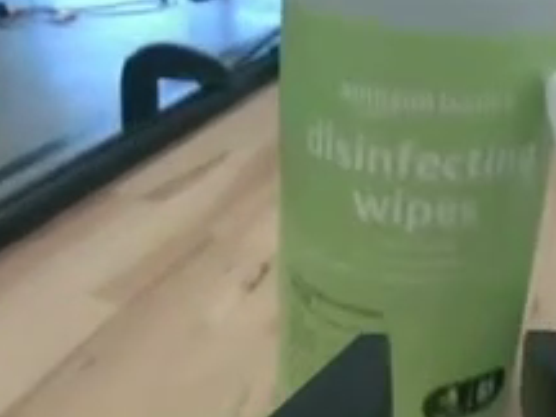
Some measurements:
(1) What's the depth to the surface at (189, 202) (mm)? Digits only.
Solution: 567
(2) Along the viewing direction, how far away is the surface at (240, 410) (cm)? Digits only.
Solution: 37.6
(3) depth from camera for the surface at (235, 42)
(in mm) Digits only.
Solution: 3822
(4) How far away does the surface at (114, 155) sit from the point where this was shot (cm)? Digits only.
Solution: 60.8
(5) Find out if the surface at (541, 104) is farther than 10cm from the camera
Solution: Yep.
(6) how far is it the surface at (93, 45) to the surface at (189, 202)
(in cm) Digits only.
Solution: 352.8
